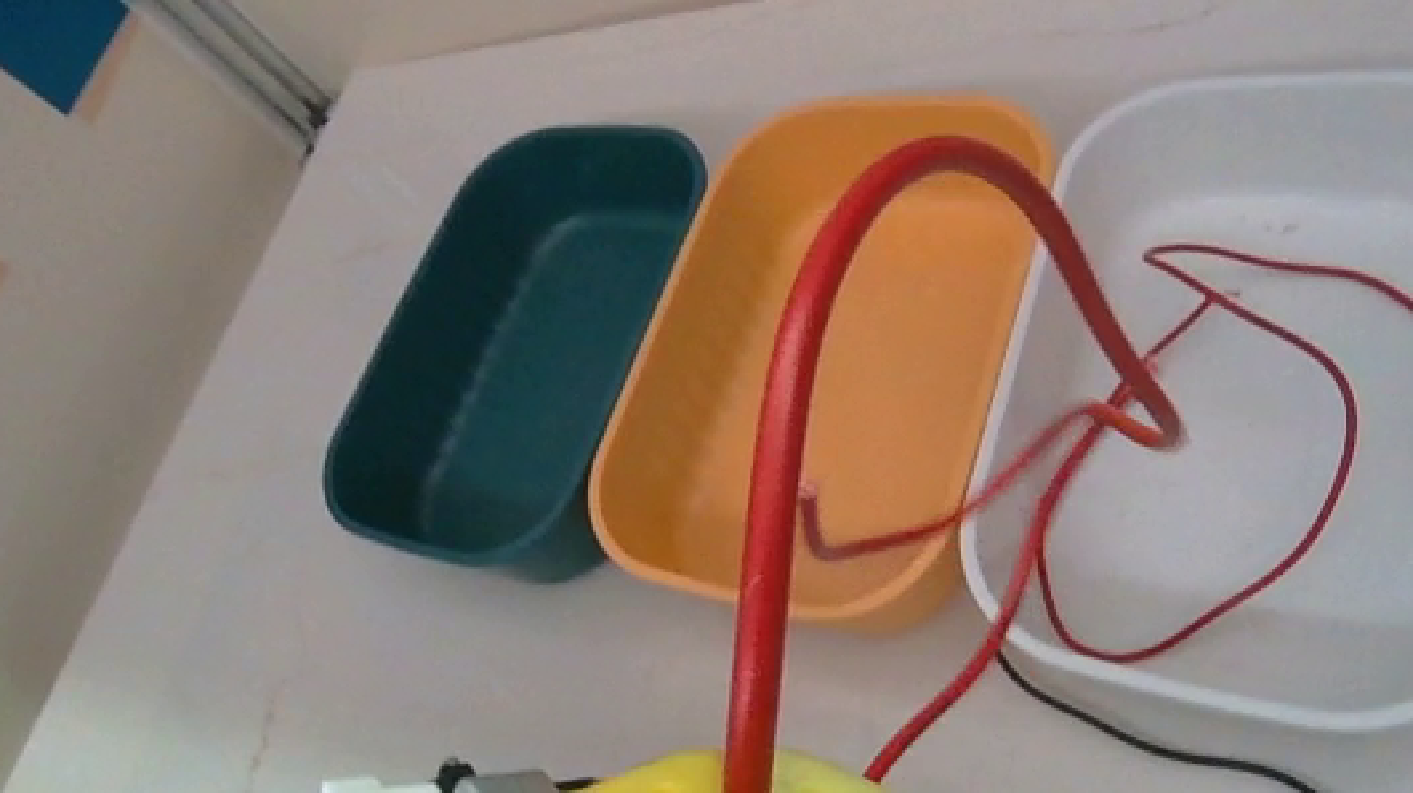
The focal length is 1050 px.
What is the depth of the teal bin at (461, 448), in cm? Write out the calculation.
Physical size: about 24.2 cm
Opposite edges: (449, 559), (569, 129)
Size in pixels = sqrt((569 - 449)^2 + (559 - 129)^2) = 446 px
Depth = focal length * physical size / size in pixels = 1050 * 24.2 / 446 = 57.0 cm
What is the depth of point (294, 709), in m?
0.556
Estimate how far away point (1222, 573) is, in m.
0.389
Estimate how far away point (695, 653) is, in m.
0.470
